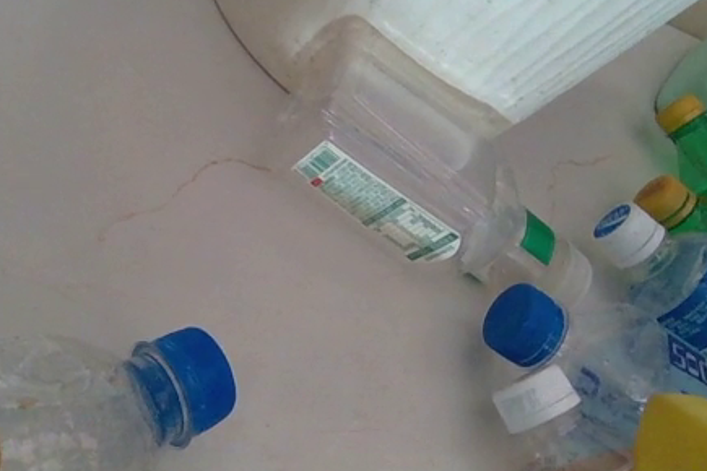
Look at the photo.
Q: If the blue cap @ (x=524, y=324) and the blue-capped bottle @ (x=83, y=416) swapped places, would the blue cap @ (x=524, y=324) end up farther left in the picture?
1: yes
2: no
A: 1
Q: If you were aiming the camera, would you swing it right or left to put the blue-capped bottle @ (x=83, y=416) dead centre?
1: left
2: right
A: 1
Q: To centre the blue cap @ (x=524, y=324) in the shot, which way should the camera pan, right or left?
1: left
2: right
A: 2
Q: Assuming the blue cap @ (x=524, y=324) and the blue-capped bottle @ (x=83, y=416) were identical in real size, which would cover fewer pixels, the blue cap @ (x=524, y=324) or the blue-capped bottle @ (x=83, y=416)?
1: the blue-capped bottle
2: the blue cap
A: 2
